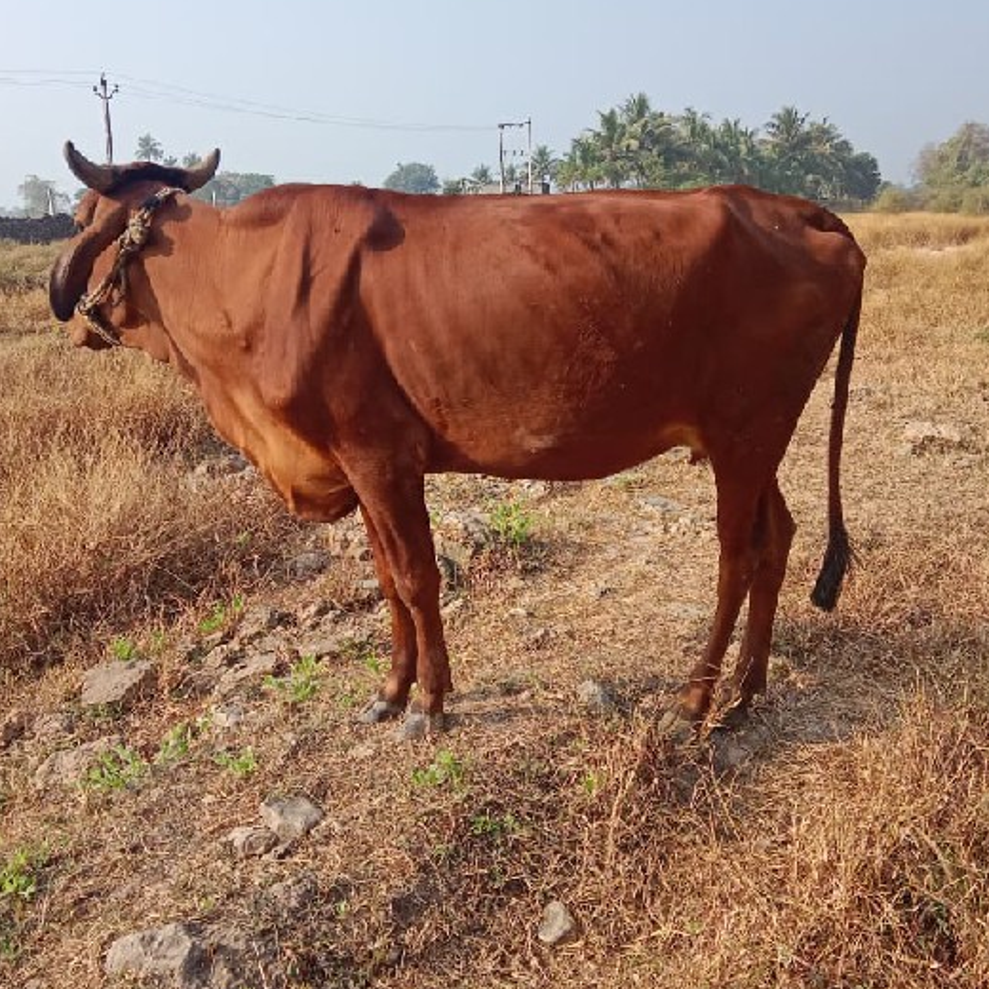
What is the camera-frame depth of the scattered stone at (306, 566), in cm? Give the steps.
Opposite edges: (287, 567), (330, 560)
Real span across the view ≈ 23.6 cm
Span in pixels = sqrt((330 - 287)^2 + (567 - 560)^2) = 44 px
Focal length ≈ 990 px
Distance from the camera = focal length * real span / span in pixels = 990 * 23.6 / 44 = 531.0 cm
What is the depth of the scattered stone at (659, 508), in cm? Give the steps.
Opposite edges: (638, 500), (686, 518)
Real span across the view ≈ 29.4 cm
Span in pixels = sqrt((686 - 638)^2 + (518 - 500)^2) = 51 px
Distance from the camera = focal length * real span / span in pixels = 990 * 29.4 / 51 = 570.7 cm
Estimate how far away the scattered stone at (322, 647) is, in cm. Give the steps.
Opposite edges: (298, 653), (342, 644)
Real span across the view ≈ 19.6 cm
Span in pixels = sqrt((342 - 298)^2 + (653 - 644)^2) = 45 px
Distance from the camera = focal length * real span / span in pixels = 990 * 19.6 / 45 = 431.2 cm
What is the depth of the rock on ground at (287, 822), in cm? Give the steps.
Opposite edges: (260, 816), (323, 816)
Real span across the view ≈ 19.6 cm
Span in pixels = 323 - 260 = 63 px
Distance from the camera = focal length * real span / span in pixels = 990 * 19.6 / 63 = 308.0 cm
